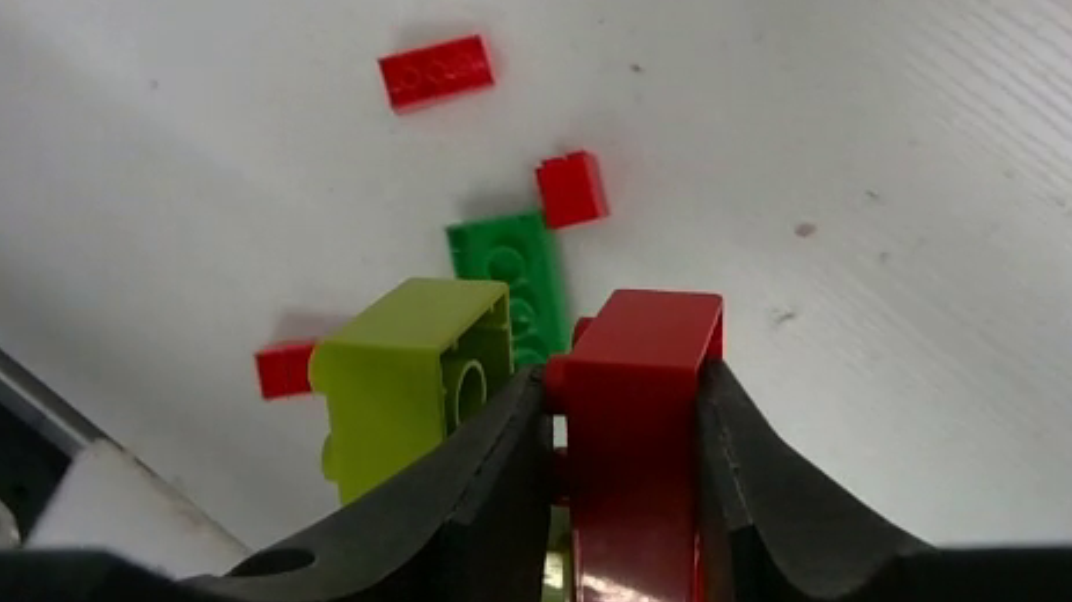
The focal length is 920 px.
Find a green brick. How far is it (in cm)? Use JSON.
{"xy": [422, 357], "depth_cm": 13.7}
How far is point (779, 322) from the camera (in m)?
0.281
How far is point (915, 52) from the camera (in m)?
0.264
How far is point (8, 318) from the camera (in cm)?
32.4
